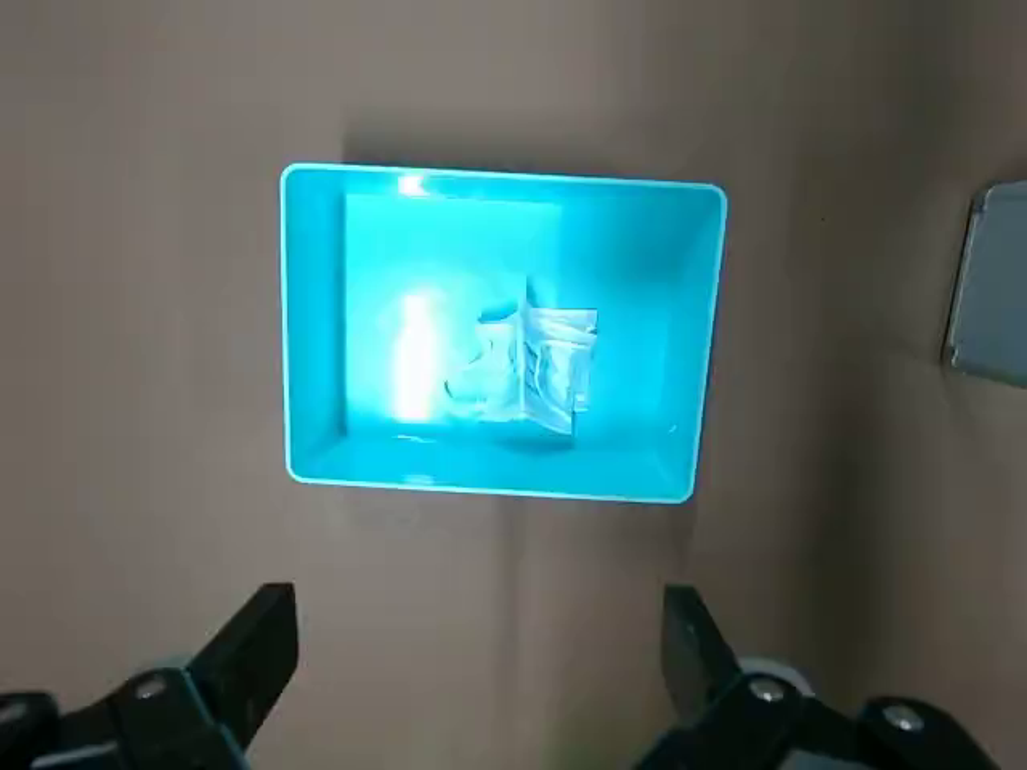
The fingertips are 0.42 metres off the table.
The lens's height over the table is 0.56 metres.
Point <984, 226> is 0.02 metres above the table.
